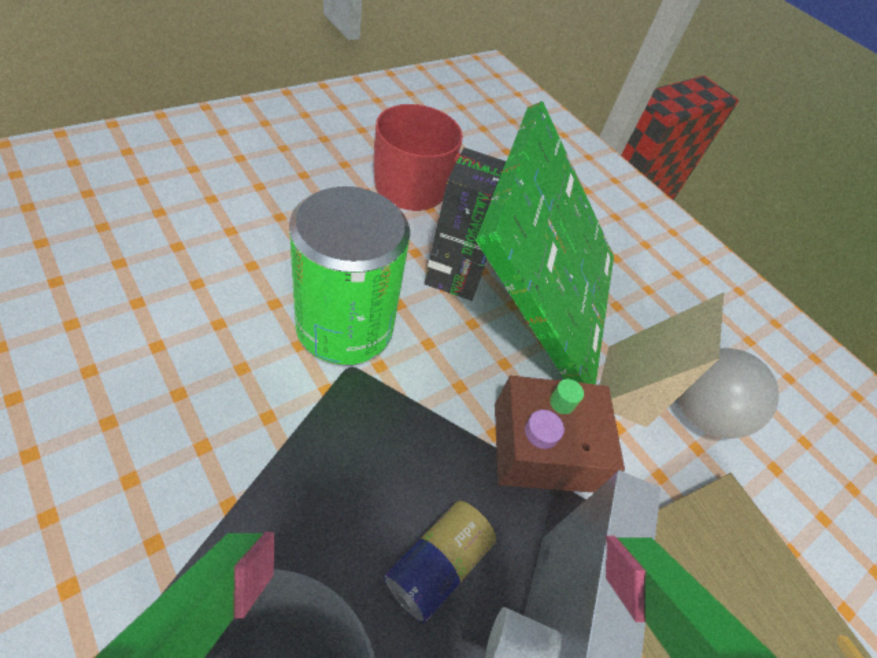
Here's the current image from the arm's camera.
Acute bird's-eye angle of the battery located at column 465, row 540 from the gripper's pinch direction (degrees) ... 47
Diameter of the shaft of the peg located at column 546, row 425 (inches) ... 0.9
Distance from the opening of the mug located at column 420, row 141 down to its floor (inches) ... 2.4
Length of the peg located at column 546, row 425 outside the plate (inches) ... 0.4
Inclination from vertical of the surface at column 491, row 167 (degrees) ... 90
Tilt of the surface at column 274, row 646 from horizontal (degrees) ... 0
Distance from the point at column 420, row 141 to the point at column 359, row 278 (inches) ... 10.4
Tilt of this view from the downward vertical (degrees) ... 38
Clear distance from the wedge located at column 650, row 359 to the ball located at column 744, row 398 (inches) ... 0.3
